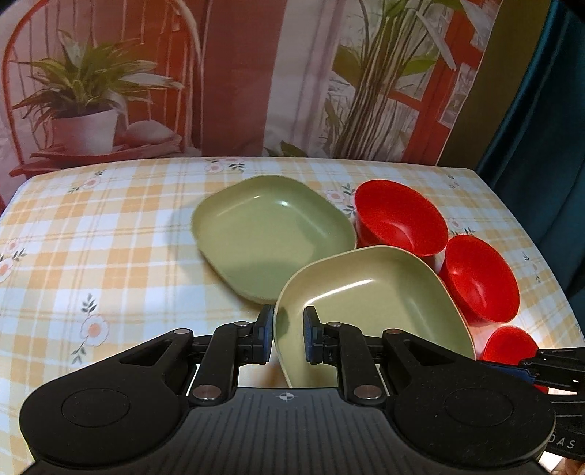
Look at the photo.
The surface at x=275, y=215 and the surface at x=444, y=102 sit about 42.9 centimetres from each other.
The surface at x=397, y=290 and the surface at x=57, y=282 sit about 32.1 centimetres from each other.
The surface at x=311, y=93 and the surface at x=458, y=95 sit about 31.1 centimetres from each other.
